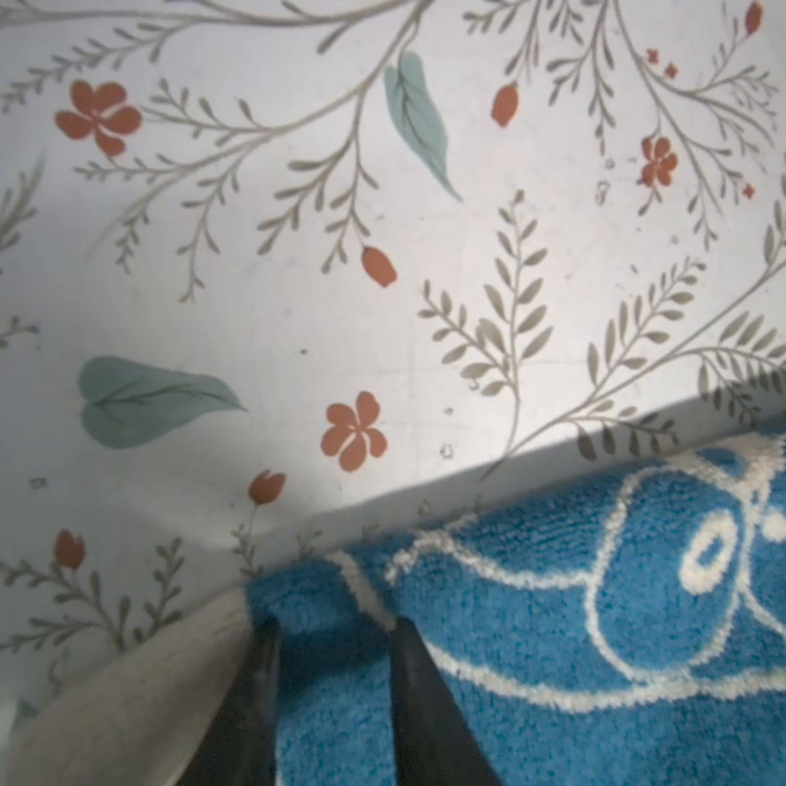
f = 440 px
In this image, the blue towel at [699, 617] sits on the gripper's right.
